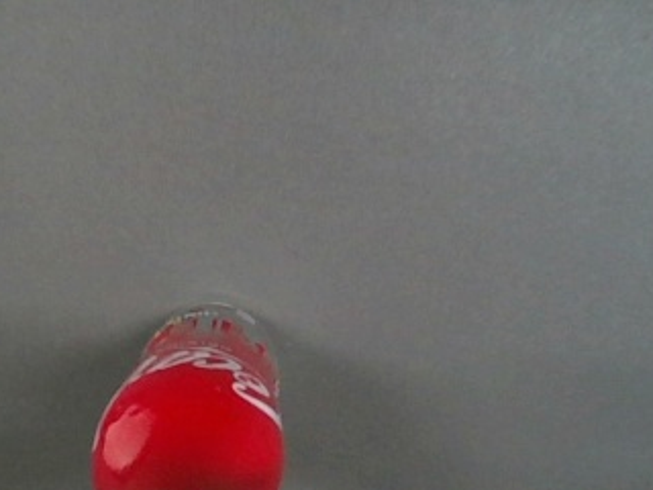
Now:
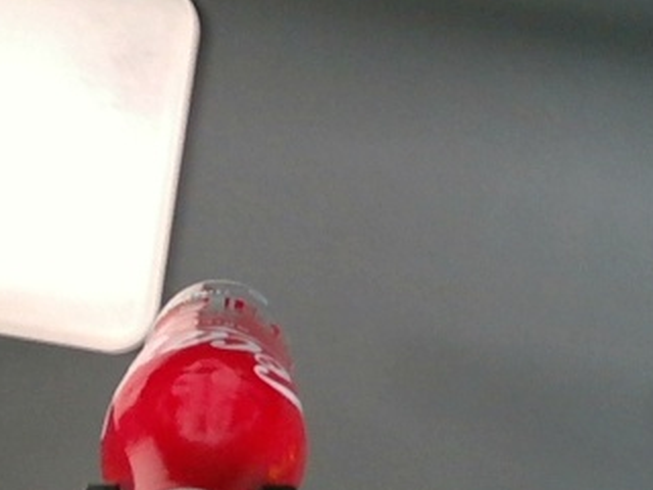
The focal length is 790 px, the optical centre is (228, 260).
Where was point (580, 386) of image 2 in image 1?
out of view
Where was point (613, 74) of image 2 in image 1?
out of view
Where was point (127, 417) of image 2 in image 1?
moved
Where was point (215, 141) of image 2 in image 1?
[1, 5]
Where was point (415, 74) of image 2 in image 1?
out of view
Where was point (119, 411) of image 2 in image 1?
moved
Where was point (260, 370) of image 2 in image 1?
moved
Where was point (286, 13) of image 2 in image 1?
out of view
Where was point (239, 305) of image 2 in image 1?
moved
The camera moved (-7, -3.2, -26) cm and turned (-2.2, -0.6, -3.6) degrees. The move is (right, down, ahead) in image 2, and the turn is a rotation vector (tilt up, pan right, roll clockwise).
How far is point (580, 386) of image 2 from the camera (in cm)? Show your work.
Match in image 1: out of view, so can't triangulate
Estimated depth ≈ 58.0 cm
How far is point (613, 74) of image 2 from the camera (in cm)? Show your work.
Match in image 1: out of view, so can't triangulate
Estimated depth ≈ 54.9 cm
